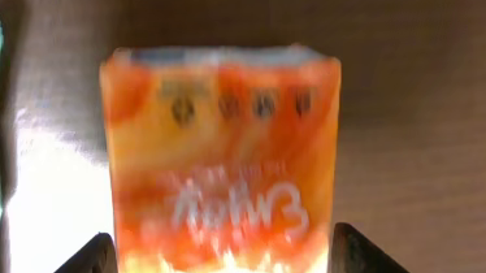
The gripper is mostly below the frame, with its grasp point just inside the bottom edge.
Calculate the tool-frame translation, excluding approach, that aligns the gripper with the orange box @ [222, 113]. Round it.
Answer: You'd go 0.00 m to the right and 0.04 m up.
